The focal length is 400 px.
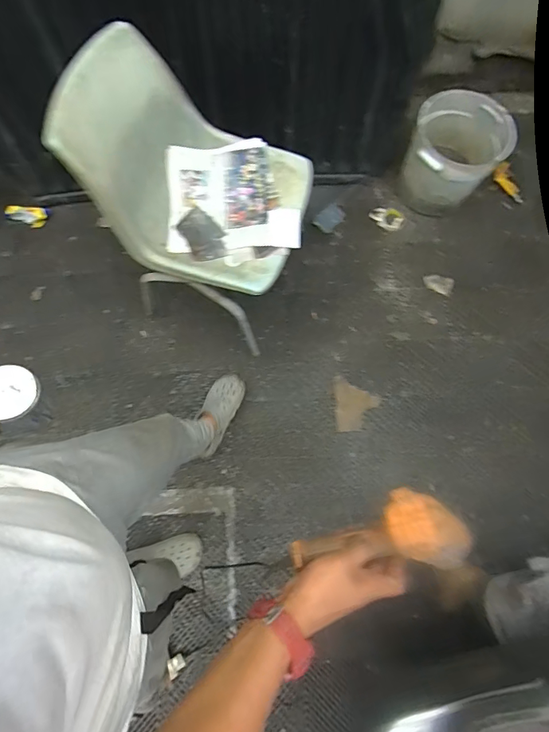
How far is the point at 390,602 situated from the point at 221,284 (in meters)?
1.096

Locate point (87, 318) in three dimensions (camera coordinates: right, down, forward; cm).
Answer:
(-67.2, -17.2, 146.0)

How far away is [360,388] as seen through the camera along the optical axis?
1412mm

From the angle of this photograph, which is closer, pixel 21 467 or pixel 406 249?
pixel 21 467

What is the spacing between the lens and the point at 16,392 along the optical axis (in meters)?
0.555

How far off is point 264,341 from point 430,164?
0.801 meters

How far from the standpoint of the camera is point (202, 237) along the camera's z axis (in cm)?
111.3

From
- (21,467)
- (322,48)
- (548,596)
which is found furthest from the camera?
(322,48)

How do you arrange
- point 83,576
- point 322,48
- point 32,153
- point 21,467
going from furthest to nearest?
point 32,153, point 322,48, point 21,467, point 83,576

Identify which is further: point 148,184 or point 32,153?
point 32,153

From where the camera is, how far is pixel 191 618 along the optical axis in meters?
1.224

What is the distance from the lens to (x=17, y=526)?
32.4 cm

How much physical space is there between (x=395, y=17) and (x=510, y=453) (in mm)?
1336

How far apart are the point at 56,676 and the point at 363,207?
1605 mm

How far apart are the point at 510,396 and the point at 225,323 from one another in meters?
1.008

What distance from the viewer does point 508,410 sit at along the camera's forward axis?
1.359 meters

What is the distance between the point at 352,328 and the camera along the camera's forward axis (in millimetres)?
1476

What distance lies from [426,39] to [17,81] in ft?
4.034

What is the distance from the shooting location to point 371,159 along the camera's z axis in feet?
5.053

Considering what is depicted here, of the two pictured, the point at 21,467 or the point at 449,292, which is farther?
the point at 449,292

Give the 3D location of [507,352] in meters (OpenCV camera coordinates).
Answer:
(0.814, -0.047, 1.414)

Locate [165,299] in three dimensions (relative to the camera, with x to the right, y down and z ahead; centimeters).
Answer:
(-39.3, -23.9, 146.5)

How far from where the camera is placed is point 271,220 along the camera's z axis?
43.55 inches
